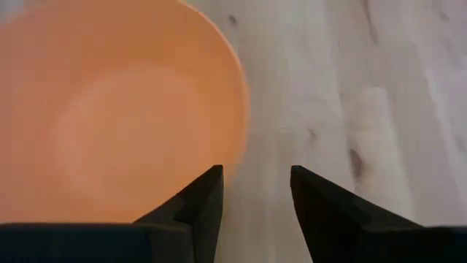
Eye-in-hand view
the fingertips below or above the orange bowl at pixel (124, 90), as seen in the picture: Below
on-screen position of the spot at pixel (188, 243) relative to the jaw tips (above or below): Below
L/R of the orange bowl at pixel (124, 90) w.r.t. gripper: Left
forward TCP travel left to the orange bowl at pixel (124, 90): 10.1 cm
